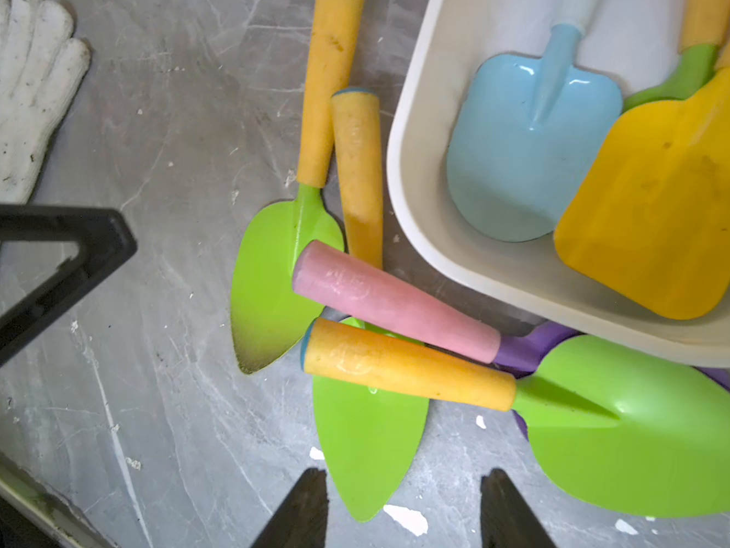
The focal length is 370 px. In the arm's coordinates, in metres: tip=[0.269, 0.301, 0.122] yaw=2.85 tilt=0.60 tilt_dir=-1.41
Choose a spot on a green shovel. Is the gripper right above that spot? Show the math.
Green shovel: at (572, 408)
Spot straight below the gripper: (445, 403)
Error right in the picture: about 0.058 m
Error up in the picture: about -0.002 m
Picture right, in the arm's axes = (cos(yaw), sin(yaw)) = (cos(2.85), sin(2.85)) = (-0.958, 0.287)
Picture up, in the arm's axes = (-sin(yaw), cos(yaw)) = (-0.287, -0.958)
Move = error right * picture right + error up * picture up = 0.058 * (-0.958, 0.287) + (-0.002) * (-0.287, -0.958) = (-0.055, 0.019) m
Goal = tip + move = (0.269, 0.301) + (-0.055, 0.019) = (0.214, 0.320) m
Length of the move = sqrt((-0.055)^2 + 0.019^2) = 0.058 m
Lined up (within 0.02 m)? 0.058 >= 0.02, so no
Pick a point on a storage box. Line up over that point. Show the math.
Storage box: at (420, 175)
Spot straight below the gripper: (445, 403)
Error right in the picture: about -0.009 m
Error up in the picture: about 0.100 m
Picture right, in the arm's axes = (cos(yaw), sin(yaw)) = (cos(2.85), sin(2.85)) = (-0.958, 0.287)
Picture up, in the arm's axes = (-sin(yaw), cos(yaw)) = (-0.287, -0.958)
Move = error right * picture right + error up * picture up = -0.009 * (-0.958, 0.287) + 0.100 * (-0.287, -0.958) = (-0.020, -0.098) m
Goal = tip + move = (0.269, 0.301) + (-0.020, -0.098) = (0.249, 0.203) m
Length of the move = sqrt((-0.020)^2 + (-0.098)^2) = 0.100 m
Lined up already (within 0.02 m)? 0.100 >= 0.02, so no
